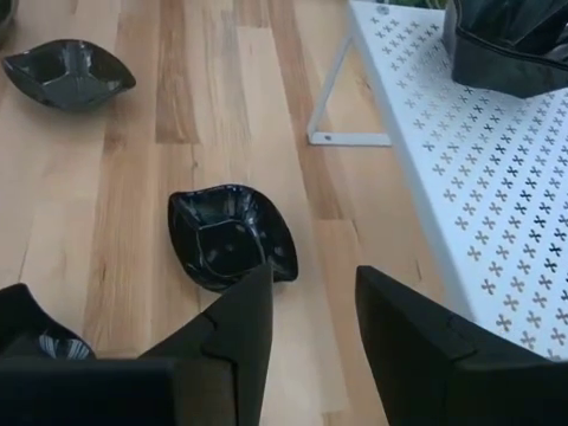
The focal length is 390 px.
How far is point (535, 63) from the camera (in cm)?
21.4
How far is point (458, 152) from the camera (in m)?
0.21
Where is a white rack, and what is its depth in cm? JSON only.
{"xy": [515, 202], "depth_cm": 20.1}
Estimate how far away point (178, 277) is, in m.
0.29
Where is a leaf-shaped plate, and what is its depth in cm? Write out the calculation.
Location: (230, 236)
Edge pixels: (172, 247), (288, 227)
Span in pixels = √((288 − 172)² + (247 − 227)²) = 118 px
True span ≈ 8.7 cm
Distance from the camera = focal length × true span ÷ span in pixels = 390 × 8.7 ÷ 118 = 28.8 cm
